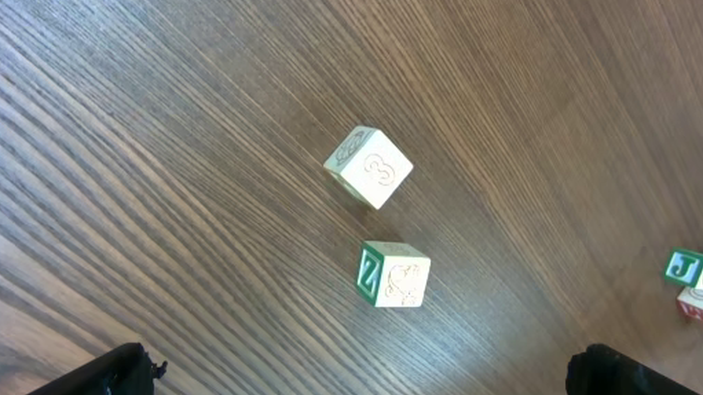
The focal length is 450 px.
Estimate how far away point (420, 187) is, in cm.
27.4
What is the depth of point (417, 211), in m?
0.278
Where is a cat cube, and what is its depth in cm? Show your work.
Location: (369, 165)
Endpoints: (344, 142), (394, 189)
Size in pixels = √((394 - 344)² + (189 - 142)²) = 69 px
Actual size ≈ 3.6 cm
Depth = focal length × actual size / size in pixels = 450 × 3.6 / 69 = 23.5 cm
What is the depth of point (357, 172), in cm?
22.2
